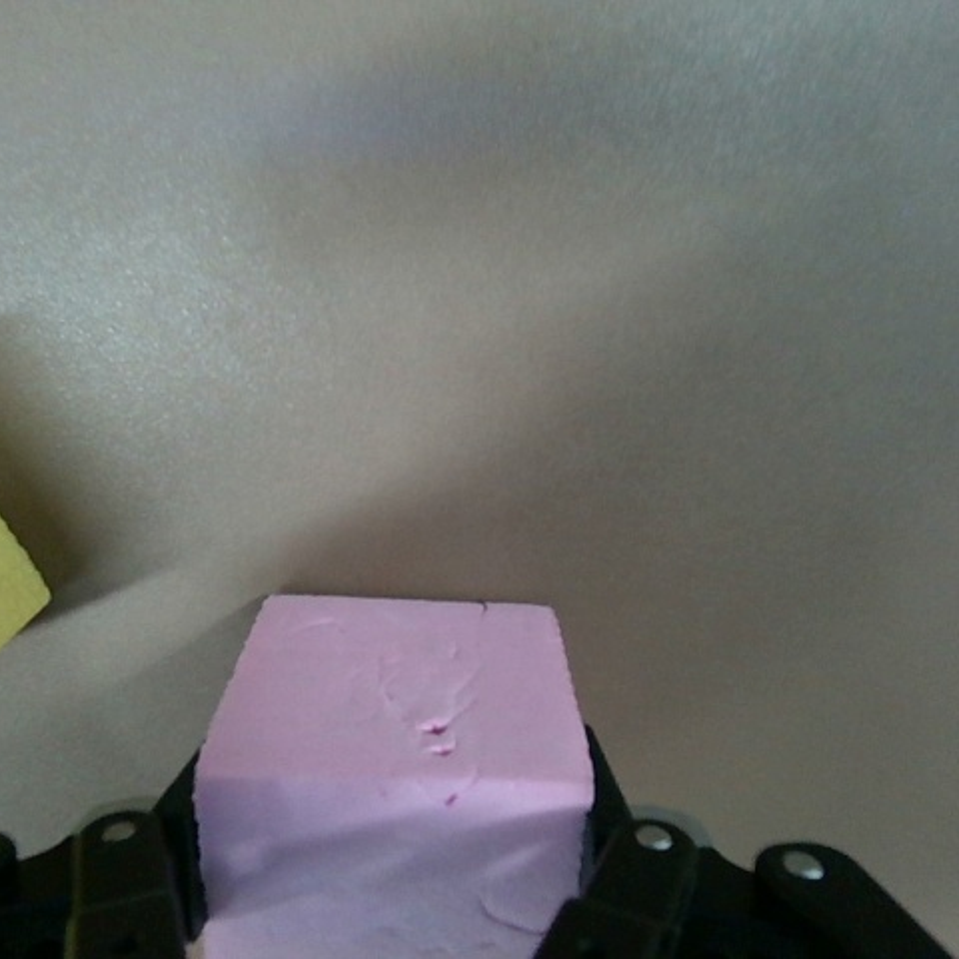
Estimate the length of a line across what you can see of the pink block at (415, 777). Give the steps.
Real size ~ 6.0 cm
Edge pixels: (198, 777), (592, 777)
Apparent size = 592 - 198 = 394 px
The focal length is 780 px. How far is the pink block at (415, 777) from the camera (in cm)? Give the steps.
Depth = focal length * real size / apparent size = 780 * 6.0 / 394 = 11.9 cm
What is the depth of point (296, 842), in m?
0.118
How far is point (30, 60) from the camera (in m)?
0.139
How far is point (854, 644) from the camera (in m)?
0.185
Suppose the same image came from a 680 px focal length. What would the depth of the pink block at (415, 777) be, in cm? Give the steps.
Depth = focal length * real size / apparent size = 680 * 6.0 / 394 = 10.4 cm
